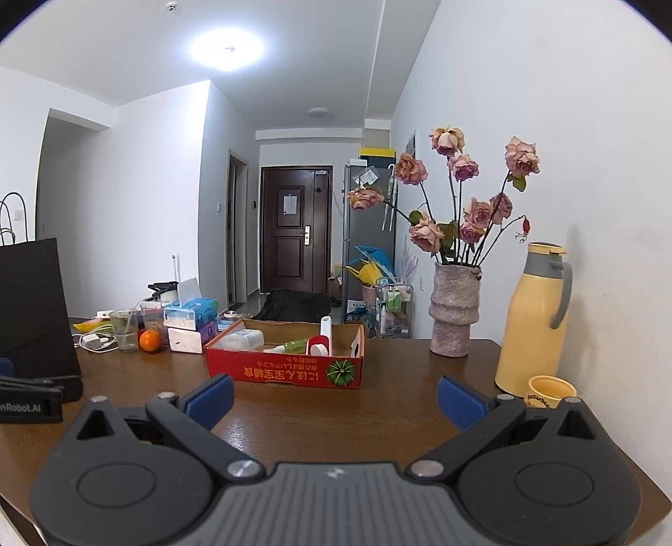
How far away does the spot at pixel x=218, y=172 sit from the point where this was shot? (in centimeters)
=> 315.6 cm
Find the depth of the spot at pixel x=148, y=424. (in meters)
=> 0.074 m
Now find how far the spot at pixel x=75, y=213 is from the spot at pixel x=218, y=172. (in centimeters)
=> 196.7 cm
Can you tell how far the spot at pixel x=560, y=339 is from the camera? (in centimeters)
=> 50.5 cm
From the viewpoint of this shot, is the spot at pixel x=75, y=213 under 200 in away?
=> yep
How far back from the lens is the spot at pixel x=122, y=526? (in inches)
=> 1.3 in
